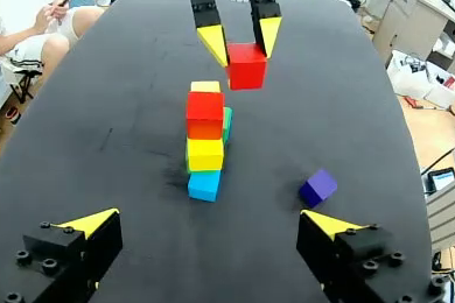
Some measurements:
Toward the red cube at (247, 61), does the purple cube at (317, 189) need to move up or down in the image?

Up.

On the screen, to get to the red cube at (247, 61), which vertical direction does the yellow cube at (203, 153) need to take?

Up.

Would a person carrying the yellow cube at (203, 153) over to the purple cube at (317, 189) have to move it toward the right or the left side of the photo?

Right.

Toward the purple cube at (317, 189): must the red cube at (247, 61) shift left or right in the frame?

Right.

